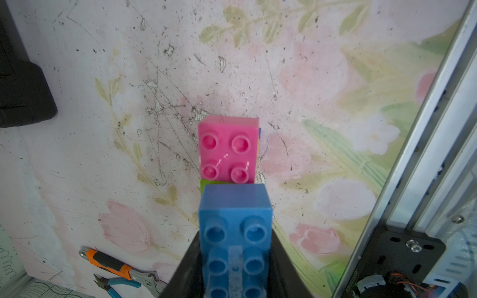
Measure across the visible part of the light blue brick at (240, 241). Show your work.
Real size ≈ 3.0 cm
Edge pixels: (200, 241), (270, 241)
Apparent size = 270 − 200 = 70 px
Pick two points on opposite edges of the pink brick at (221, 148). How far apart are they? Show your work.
Real size ≈ 3.0 cm
Edge pixels: (199, 147), (257, 151)
Apparent size = √((257 − 199)² + (151 − 147)²) = 58 px
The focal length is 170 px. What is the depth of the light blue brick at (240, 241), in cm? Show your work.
Depth = focal length × real size ÷ apparent size = 170 × 3.0 ÷ 70 = 7.3 cm
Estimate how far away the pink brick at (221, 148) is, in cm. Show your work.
Depth = focal length × real size ÷ apparent size = 170 × 3.0 ÷ 58 = 8.8 cm
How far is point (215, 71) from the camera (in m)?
0.19
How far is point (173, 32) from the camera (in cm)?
18.4
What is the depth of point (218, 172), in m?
0.09
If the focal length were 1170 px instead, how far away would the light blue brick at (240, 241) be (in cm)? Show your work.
Depth = focal length × real size ÷ apparent size = 1170 × 3.0 ÷ 70 = 50.1 cm
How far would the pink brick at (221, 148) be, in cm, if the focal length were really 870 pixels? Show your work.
Depth = focal length × real size ÷ apparent size = 870 × 3.0 ÷ 58 = 45.0 cm
